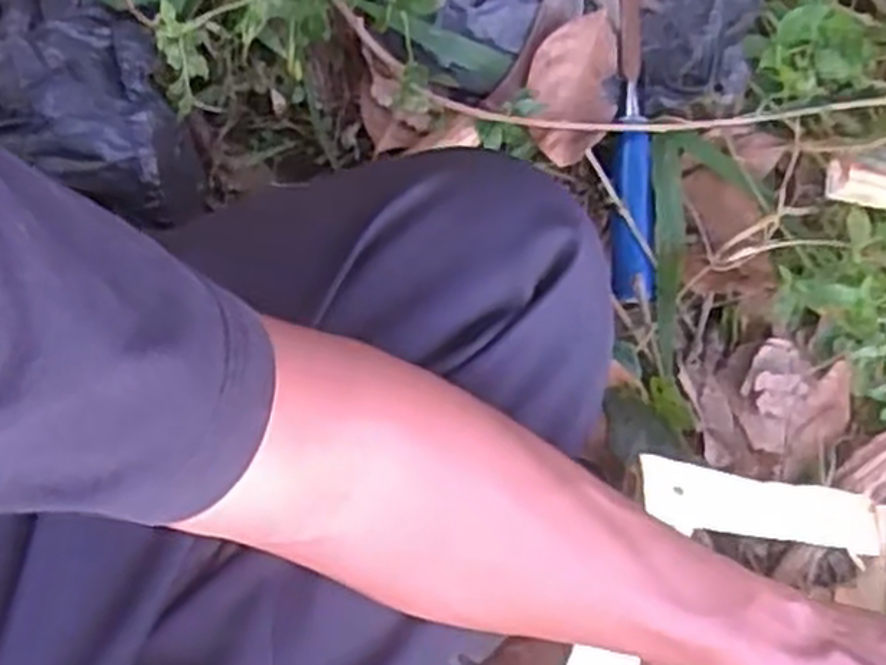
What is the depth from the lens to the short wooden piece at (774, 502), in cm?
49.4
